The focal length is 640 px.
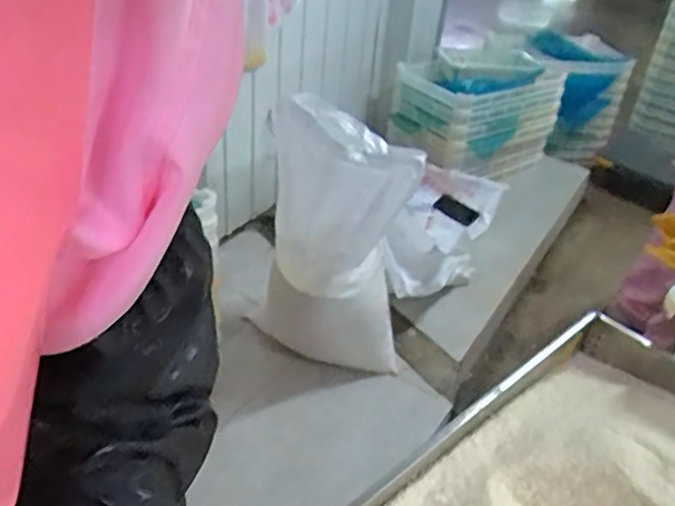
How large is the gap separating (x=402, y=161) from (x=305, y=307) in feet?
1.760

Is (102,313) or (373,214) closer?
(102,313)

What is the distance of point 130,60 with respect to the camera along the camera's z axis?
20.3cm

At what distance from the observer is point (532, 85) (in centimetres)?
223.8

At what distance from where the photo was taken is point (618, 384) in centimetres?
69.7

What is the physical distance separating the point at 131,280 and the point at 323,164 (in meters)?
1.122

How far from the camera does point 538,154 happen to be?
2.426 metres

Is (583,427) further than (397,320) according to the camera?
No

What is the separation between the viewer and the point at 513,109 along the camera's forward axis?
7.539ft

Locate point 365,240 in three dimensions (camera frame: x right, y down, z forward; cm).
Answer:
(6.2, -2.8, 142.4)

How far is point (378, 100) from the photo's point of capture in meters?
2.325

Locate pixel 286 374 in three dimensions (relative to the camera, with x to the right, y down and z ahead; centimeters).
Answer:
(-13.7, 32.3, 170.5)

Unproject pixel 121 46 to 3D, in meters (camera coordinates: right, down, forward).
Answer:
(-0.069, -0.066, 0.203)

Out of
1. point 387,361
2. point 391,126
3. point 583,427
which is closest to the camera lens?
point 583,427

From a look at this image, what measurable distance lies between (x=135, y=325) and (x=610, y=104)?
271.2 cm

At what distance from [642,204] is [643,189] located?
5.8cm

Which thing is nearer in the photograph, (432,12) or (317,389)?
(317,389)

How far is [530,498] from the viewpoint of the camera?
56.7 centimetres

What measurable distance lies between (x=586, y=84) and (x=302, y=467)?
6.467 ft

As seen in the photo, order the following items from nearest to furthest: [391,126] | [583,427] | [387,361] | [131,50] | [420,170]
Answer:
[131,50] < [583,427] < [420,170] < [387,361] < [391,126]

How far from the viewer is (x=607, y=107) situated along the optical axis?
2.629 m

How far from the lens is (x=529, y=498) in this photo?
566mm

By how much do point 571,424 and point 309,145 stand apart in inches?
35.80
